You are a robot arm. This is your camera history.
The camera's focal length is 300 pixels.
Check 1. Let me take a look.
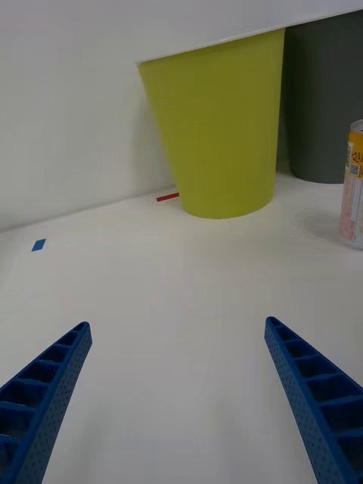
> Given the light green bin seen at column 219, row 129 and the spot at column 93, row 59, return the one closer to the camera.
light green bin seen at column 219, row 129
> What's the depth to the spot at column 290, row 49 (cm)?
41.2
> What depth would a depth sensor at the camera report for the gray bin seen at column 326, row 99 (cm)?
41.5
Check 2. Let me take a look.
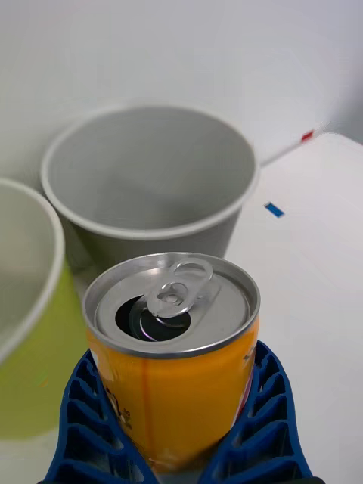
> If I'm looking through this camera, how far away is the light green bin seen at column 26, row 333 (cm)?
18.0
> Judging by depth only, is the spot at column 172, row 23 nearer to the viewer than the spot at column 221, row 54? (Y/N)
Y.
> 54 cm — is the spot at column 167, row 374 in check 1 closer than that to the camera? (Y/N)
Y.
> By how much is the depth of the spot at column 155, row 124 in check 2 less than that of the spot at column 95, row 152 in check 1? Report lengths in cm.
19.0
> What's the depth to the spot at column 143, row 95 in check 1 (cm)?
51.0
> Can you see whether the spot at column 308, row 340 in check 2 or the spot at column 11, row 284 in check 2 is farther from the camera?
spot at column 308, row 340 in check 2
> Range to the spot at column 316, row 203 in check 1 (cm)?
44.2
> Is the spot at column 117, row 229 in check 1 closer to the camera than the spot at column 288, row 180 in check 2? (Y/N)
Y.
